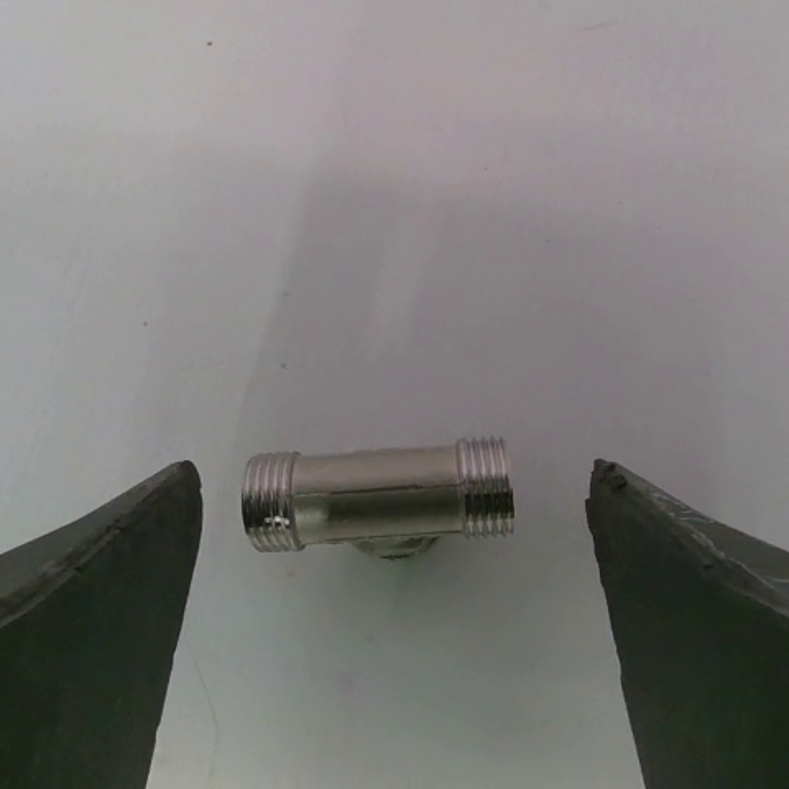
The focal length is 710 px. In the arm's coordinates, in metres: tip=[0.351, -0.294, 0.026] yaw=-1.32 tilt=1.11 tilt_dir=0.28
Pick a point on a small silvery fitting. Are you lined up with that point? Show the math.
Small silvery fitting: pixel (385, 500)
Where the gripper would land if it went straight down: (393, 481)
Error right in the picture: about 0.000 m
Error up in the picture: about -0.005 m
Picture right, in the arm's axes = (cos(yaw), sin(yaw)) = (cos(-1.32), sin(-1.32)) = (0.248, -0.969)
Picture up, in the arm's axes = (-sin(yaw), cos(yaw)) = (0.969, 0.248)
Move = error right * picture right + error up * picture up = 0.000 * (0.248, -0.969) + (-0.005) * (0.969, 0.248) = (-0.005, -0.001) m
Goal = tip + move = (0.351, -0.294) + (-0.005, -0.001) = (0.346, -0.295) m
Length of the move = sqrt((-0.005)^2 + (-0.001)^2) = 0.005 m
Lined up (within 0.02 m)? 0.005 < 0.02, so yes
